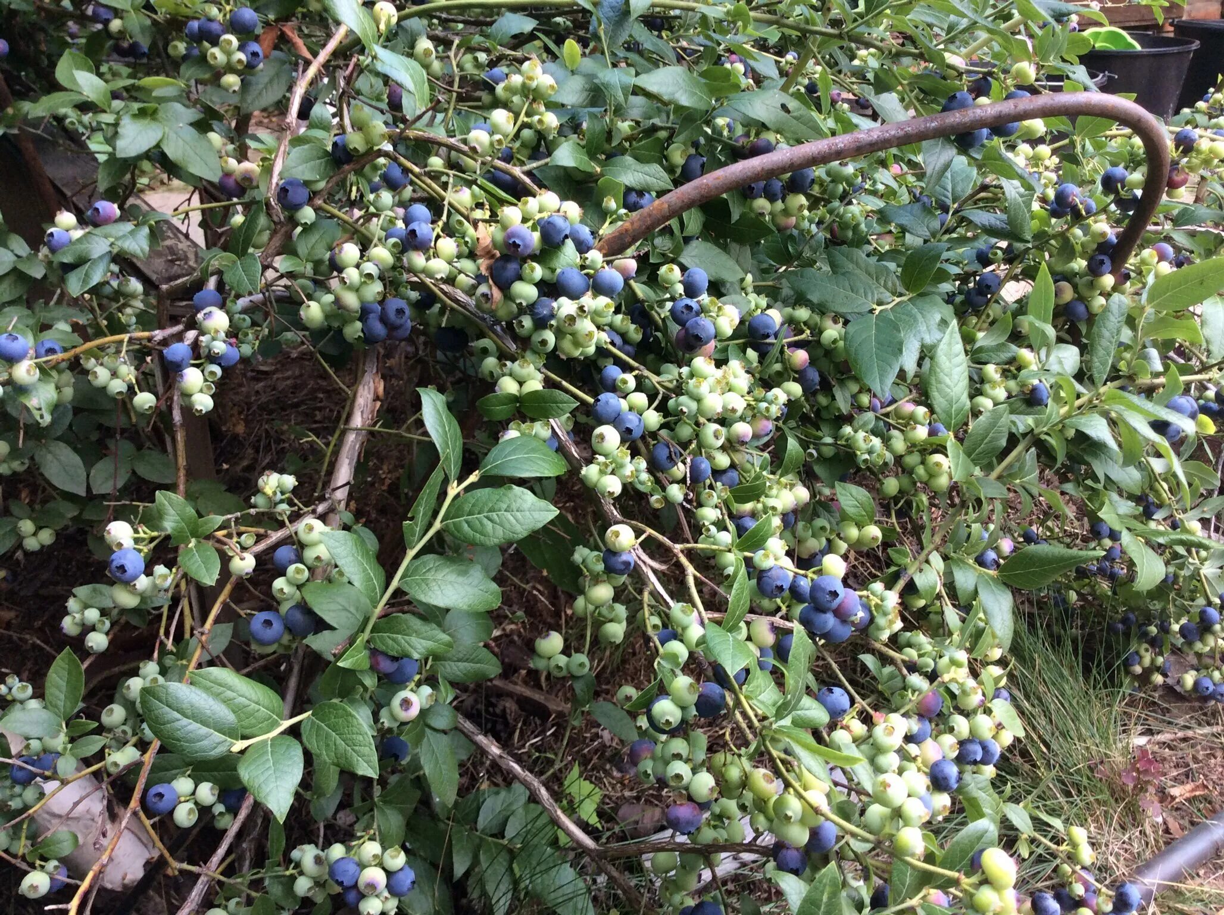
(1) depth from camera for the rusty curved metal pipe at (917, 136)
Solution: 0.560 meters
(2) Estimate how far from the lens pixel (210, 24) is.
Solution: 0.558 meters
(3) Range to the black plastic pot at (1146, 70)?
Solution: 1.938 meters
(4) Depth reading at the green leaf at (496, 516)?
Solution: 0.464 meters
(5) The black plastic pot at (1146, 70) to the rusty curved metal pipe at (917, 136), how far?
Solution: 1.673 meters
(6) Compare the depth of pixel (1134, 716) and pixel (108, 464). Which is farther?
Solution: pixel (1134, 716)
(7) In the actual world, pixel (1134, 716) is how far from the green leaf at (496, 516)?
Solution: 0.723 meters
